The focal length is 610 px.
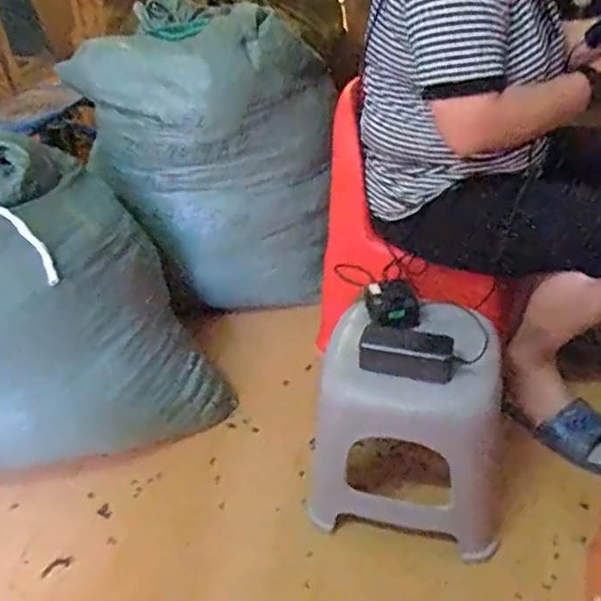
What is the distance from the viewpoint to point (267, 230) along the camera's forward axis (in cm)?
150.4

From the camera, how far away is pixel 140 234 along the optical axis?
4.053ft

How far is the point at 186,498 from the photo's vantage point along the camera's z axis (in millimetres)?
1150

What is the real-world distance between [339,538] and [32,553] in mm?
550

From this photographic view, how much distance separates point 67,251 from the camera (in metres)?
1.07

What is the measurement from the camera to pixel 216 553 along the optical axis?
1063 mm

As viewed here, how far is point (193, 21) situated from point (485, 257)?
0.91 meters

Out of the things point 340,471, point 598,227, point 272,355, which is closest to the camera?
point 340,471

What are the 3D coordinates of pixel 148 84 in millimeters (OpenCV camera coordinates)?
(-327, -466, 1293)

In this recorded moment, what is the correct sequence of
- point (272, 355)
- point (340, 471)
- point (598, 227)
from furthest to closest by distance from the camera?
point (272, 355) → point (598, 227) → point (340, 471)

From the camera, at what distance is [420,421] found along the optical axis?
96.7 centimetres

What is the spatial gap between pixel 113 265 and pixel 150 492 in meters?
0.44

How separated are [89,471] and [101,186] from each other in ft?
2.06

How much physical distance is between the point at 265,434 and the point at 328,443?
0.35m

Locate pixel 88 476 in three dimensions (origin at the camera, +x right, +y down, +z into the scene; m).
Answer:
(-0.420, 0.348, 1.209)

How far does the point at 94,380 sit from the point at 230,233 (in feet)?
1.72

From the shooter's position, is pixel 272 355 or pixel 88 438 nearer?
pixel 88 438

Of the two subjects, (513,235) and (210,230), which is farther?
(210,230)

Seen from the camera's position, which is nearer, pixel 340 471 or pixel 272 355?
pixel 340 471

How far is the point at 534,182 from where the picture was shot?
1096 mm

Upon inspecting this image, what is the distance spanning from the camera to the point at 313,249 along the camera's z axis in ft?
5.25

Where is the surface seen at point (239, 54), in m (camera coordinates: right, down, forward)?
(-0.126, -0.510, 1.250)

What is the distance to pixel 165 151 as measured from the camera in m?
1.34
